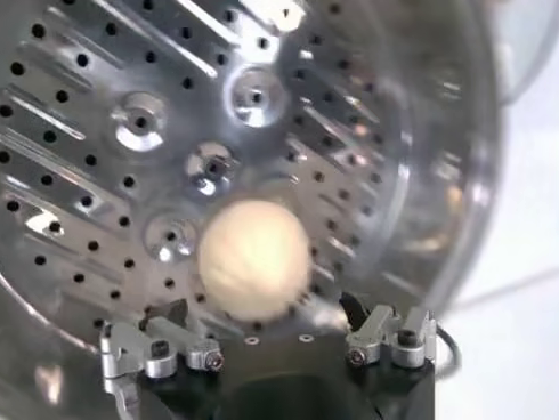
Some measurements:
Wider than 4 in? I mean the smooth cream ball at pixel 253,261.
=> Nope.
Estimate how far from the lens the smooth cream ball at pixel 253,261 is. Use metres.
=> 0.209 m.
